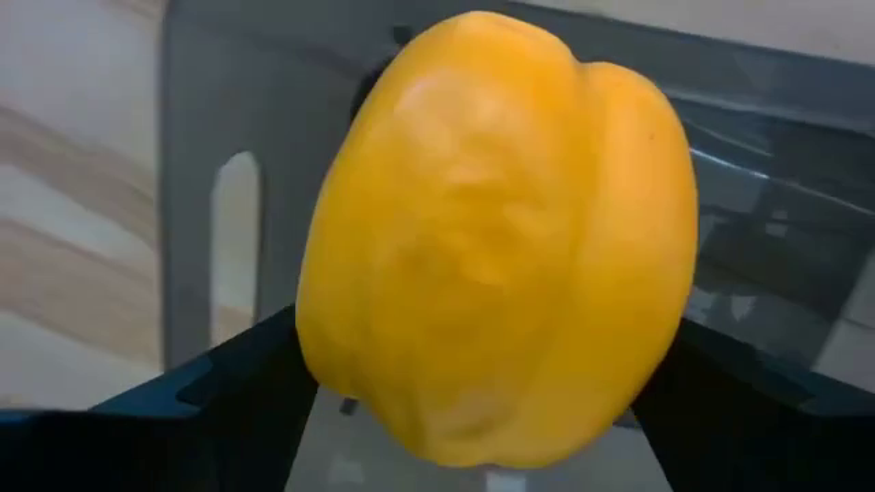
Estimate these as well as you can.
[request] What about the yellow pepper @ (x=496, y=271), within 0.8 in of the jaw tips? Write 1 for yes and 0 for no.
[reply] 0
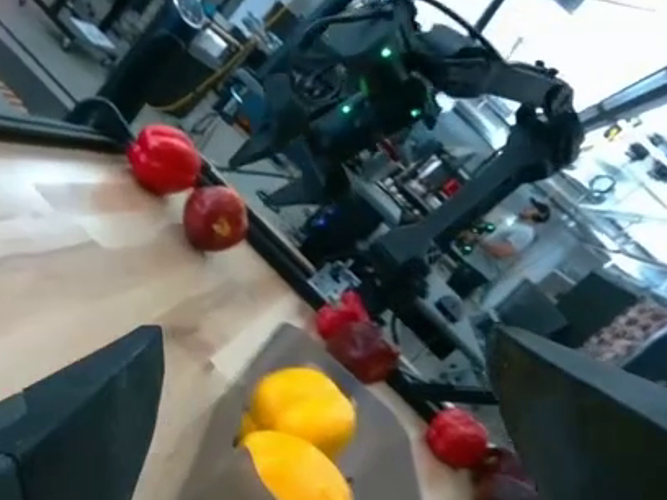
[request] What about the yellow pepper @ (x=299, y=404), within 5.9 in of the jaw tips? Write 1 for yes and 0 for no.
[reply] 0
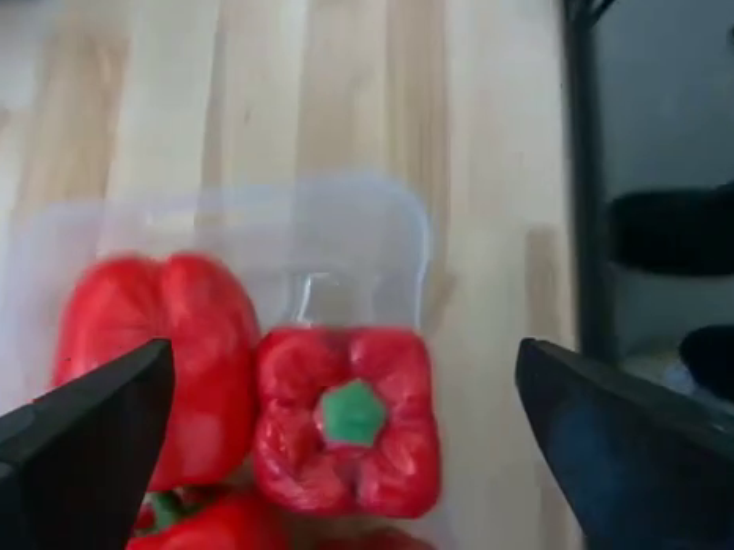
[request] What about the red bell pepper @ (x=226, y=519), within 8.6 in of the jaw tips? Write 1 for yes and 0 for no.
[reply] 1
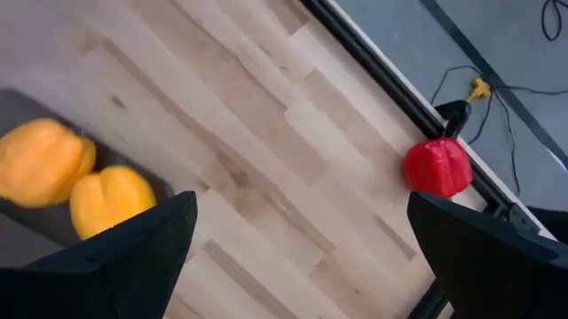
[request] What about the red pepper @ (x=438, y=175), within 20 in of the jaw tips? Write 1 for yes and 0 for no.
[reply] 1
